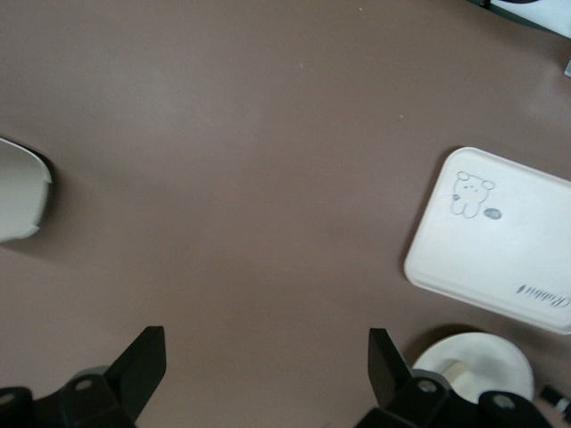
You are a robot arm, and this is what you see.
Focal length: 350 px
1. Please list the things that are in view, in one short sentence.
A brown surface, two black gripper fingers, a white rectangular item with a bear drawing, a round white object, a partly visible pale object at the left edge, and a partly visible white and dark object in the upper right corner are in view.
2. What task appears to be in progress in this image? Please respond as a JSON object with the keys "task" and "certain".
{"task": "unclear; the gripper is positioned above a tabletop with several objects", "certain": false}
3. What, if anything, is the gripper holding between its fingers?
Nothing is visibly held.
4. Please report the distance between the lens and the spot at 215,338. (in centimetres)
approximately 55 cm
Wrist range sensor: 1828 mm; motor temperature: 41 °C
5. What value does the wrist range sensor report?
1828 mm
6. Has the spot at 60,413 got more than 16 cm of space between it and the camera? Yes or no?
no
